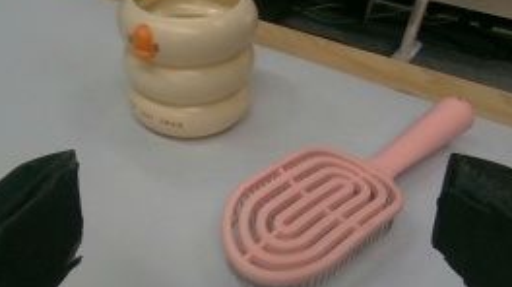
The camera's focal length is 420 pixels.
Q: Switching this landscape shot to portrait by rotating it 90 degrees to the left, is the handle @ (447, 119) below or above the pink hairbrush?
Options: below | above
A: above
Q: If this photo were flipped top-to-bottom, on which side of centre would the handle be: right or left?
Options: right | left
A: right
